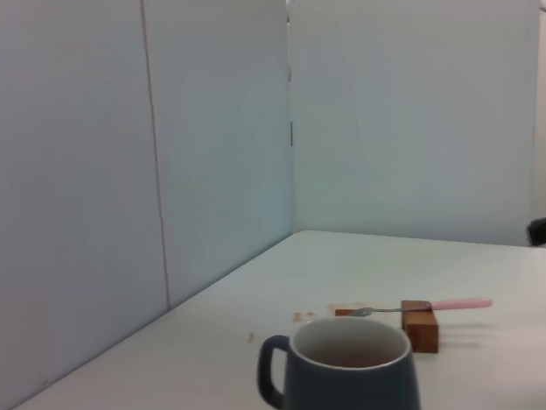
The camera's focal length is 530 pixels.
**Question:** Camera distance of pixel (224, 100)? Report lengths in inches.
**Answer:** 30.2in

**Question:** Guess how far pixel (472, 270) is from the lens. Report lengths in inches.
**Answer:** 29.9in

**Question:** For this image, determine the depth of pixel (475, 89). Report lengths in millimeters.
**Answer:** 869mm

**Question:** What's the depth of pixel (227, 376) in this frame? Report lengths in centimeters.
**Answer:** 49.8cm

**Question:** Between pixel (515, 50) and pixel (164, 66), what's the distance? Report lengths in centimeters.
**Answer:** 54.9cm

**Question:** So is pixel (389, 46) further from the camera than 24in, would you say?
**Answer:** yes

